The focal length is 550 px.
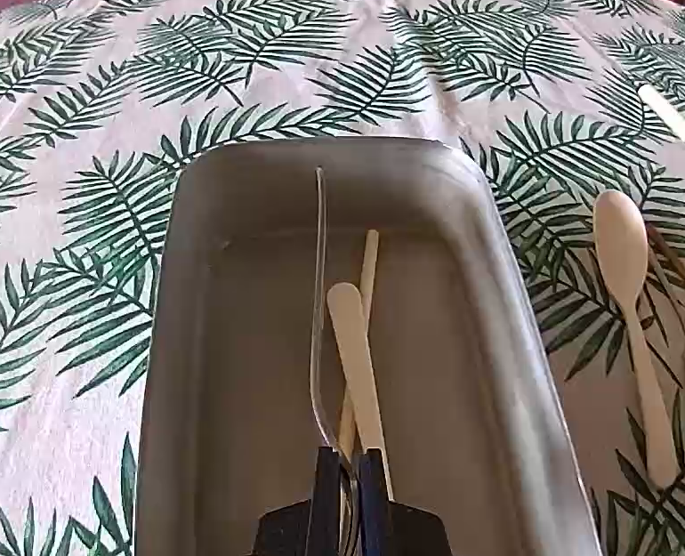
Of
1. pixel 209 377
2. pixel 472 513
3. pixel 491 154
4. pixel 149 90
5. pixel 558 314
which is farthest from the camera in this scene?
pixel 149 90

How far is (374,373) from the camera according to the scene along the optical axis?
21.4 cm

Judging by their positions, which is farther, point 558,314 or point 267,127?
point 267,127

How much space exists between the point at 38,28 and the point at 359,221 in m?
0.425

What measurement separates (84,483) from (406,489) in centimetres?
12.1

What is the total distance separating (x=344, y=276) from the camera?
24.1 cm

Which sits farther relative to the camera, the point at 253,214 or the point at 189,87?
the point at 189,87

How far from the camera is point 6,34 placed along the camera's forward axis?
44.3 cm

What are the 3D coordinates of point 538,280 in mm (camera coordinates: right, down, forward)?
(93, 0, 250)

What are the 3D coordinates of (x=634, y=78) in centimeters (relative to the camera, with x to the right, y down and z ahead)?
(25.0, -17.8, 40.4)

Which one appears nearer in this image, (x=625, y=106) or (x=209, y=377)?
(x=209, y=377)

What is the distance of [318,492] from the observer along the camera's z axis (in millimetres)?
100

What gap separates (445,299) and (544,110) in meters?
0.194

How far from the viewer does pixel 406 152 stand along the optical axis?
226 mm

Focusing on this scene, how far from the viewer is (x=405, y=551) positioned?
83 millimetres

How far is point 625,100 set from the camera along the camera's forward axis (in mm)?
376

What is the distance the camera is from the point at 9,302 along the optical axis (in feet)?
0.762

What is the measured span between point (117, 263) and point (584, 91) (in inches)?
13.65

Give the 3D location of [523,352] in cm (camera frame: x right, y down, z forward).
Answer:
(5.9, 2.4, 17.2)

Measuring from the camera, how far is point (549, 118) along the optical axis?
1.129 ft

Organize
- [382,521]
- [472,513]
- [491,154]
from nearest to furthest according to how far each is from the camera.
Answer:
[382,521]
[472,513]
[491,154]

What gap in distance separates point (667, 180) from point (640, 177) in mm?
23

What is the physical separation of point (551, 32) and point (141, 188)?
0.386 metres
